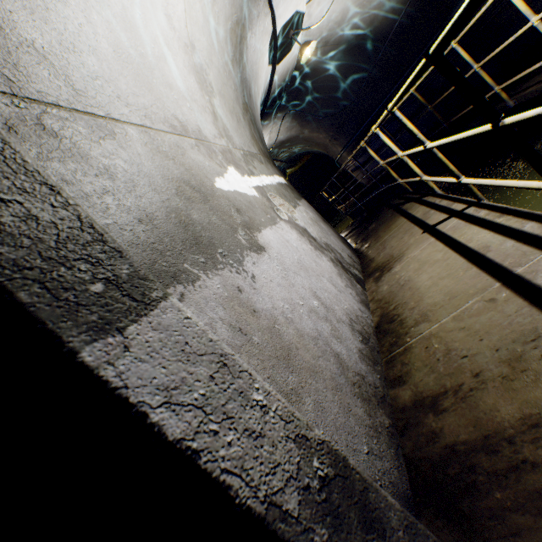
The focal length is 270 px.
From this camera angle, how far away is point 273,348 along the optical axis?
121 cm

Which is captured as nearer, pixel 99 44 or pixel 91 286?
pixel 91 286

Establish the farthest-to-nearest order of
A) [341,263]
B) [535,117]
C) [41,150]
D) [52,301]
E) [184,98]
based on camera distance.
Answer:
[341,263]
[184,98]
[535,117]
[41,150]
[52,301]

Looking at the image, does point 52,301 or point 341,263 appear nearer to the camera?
point 52,301

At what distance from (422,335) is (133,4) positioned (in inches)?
123

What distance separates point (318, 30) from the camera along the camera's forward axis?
605 cm

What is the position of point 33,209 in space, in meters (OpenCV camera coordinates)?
(-0.49, -0.13, 0.56)

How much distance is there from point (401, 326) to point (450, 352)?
1.84 feet

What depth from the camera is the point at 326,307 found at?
197cm

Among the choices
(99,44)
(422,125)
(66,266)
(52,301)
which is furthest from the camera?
(422,125)

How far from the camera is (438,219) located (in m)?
3.03

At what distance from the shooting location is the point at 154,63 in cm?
211

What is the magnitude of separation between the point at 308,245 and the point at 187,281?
190 cm

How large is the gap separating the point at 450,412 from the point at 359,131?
9183 millimetres

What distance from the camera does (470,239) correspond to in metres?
2.24

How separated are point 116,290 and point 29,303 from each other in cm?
15

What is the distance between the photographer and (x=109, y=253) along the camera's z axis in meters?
0.63

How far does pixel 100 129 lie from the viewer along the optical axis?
132cm

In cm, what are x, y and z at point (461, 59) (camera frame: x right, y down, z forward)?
(399, -442, 566)

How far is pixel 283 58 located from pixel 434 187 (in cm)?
453

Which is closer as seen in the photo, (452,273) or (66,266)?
(66,266)

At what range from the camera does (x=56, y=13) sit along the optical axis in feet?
4.48

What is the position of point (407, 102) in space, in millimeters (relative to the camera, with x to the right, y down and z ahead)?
(3635, -4491, 7203)
